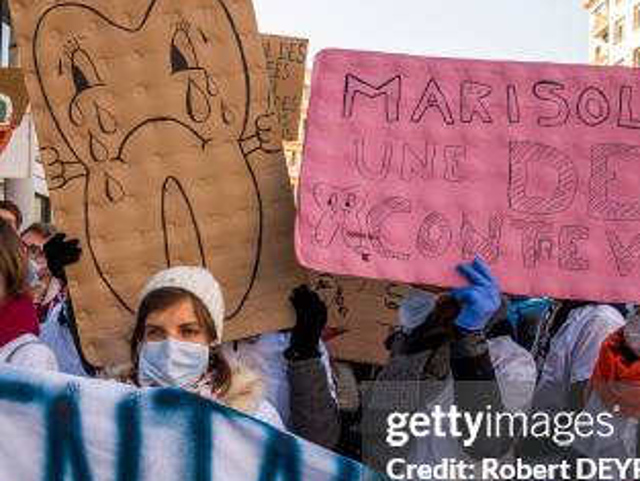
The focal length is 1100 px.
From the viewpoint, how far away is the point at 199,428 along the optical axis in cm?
229

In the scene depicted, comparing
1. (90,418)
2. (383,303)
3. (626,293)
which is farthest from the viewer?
(383,303)

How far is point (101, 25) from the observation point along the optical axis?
10.5 ft

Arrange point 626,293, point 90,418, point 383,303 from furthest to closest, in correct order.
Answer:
point 383,303
point 626,293
point 90,418

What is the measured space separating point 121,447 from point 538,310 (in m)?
3.27

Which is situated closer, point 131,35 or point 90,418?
point 90,418

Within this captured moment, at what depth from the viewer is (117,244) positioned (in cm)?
313

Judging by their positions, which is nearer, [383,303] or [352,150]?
[352,150]

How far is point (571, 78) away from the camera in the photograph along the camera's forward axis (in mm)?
3005

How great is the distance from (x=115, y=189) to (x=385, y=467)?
1.15 m

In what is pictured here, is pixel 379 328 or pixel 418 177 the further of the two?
pixel 379 328

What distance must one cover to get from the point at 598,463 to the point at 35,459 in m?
1.44

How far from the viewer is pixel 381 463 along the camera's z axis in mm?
2636

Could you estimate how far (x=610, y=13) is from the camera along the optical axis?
68.2 metres

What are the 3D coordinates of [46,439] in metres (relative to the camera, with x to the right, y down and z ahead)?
(-0.57, 0.41, 2.25)

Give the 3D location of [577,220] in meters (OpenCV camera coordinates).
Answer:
(0.68, -0.05, 2.96)

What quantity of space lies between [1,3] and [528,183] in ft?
50.5

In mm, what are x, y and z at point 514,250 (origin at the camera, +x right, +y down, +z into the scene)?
(511, 28, 2948)

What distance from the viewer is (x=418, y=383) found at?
119 inches

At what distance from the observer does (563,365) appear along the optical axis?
163 inches

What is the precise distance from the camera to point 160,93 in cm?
319

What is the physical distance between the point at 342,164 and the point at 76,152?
2.55 feet

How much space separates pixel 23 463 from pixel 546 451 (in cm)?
141
